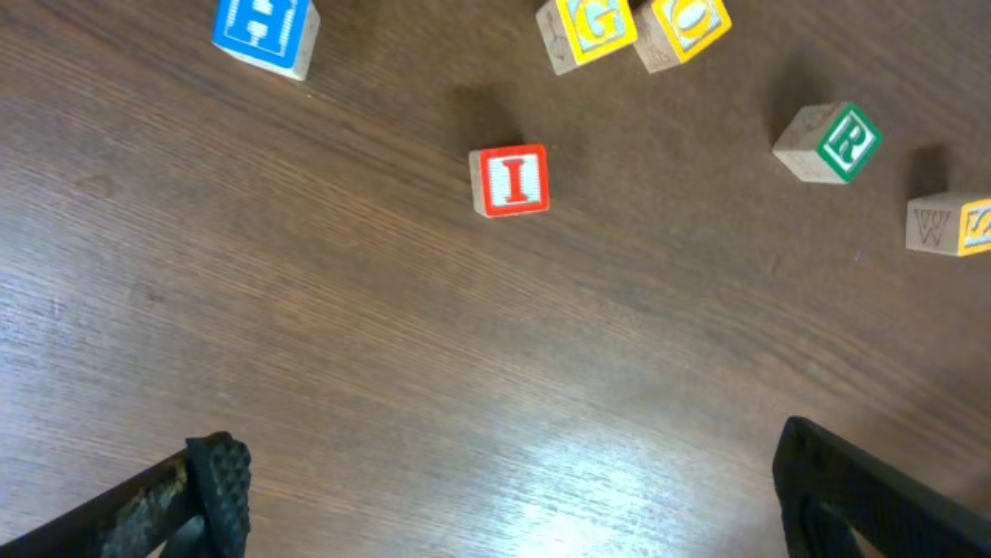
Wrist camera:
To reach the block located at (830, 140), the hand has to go right.
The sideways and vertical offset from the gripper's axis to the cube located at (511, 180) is 8 mm right and 13 mm up.
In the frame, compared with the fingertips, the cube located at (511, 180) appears higher.
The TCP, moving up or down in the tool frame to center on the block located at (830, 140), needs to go 25 mm up.
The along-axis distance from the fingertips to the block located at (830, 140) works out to 186 mm.
